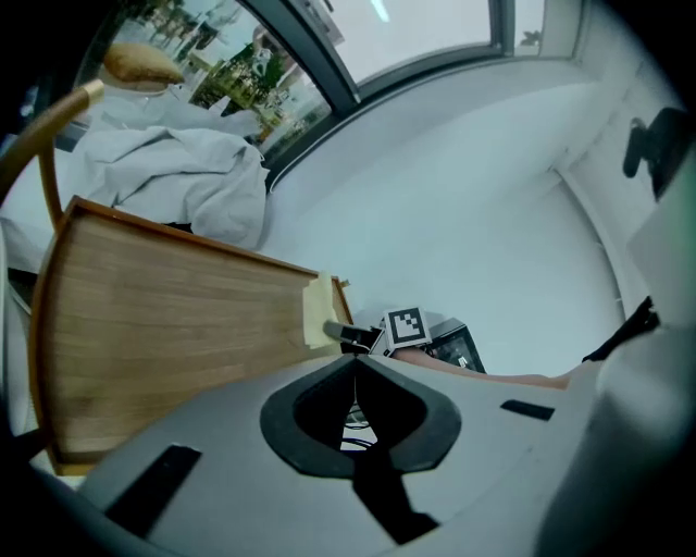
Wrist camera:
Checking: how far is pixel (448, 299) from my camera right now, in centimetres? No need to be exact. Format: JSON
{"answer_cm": 116}
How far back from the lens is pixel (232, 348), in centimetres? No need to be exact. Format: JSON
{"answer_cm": 20}
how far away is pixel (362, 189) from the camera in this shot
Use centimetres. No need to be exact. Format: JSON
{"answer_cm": 47}
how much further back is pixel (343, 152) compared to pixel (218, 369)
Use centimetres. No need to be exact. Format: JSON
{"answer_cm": 28}
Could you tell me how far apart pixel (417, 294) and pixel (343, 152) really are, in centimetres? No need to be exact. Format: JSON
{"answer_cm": 111}
